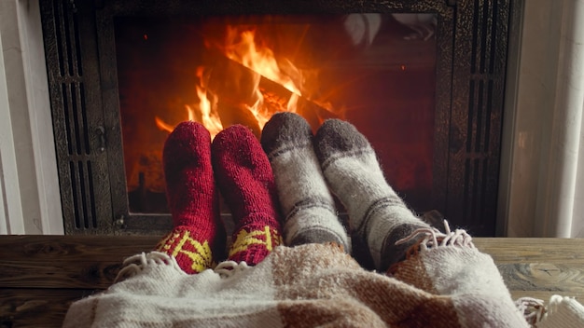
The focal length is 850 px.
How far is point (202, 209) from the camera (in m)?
1.342
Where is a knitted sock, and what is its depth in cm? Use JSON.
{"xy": [191, 198], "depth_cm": 136.1}
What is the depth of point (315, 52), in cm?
187.0
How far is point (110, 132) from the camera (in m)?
1.873
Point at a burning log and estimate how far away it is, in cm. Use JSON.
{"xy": [257, 97], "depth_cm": 190.7}
